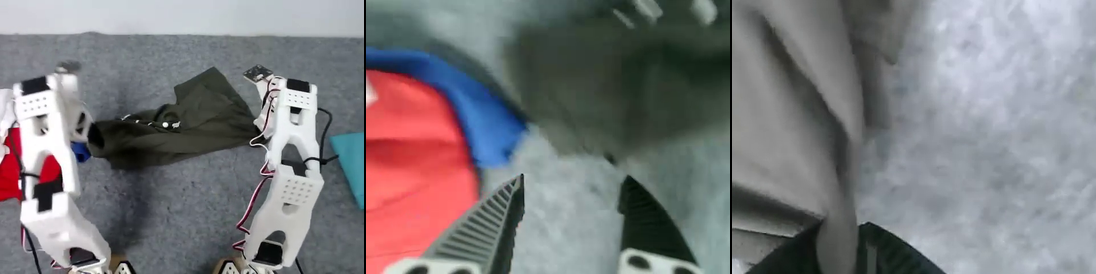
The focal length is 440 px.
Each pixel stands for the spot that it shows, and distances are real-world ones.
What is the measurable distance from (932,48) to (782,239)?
73mm

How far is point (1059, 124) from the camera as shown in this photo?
13.4 centimetres

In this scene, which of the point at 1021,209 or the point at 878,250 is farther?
the point at 1021,209

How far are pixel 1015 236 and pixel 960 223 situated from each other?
2.0 cm

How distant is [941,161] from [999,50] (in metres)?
0.036

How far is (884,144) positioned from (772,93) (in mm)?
35

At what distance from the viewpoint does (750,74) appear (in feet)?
0.381

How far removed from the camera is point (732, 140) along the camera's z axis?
0.123m

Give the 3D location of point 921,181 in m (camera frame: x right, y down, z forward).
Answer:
(0.002, 0.014, 0.136)

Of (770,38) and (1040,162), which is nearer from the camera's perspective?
(770,38)

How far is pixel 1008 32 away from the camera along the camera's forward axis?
0.124m

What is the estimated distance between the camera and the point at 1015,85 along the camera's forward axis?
0.129 m

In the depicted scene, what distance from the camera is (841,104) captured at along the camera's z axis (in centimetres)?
12.0

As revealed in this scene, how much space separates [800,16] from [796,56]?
0.036 feet

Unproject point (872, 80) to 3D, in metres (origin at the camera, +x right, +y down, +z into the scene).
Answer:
(-0.012, -0.016, 0.122)

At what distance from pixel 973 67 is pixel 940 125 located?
1.9cm

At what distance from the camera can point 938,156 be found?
0.134 meters

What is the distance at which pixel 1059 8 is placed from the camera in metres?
0.123

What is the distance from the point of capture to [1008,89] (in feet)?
0.424

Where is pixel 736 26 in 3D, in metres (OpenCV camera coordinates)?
(-0.046, -0.029, 0.113)
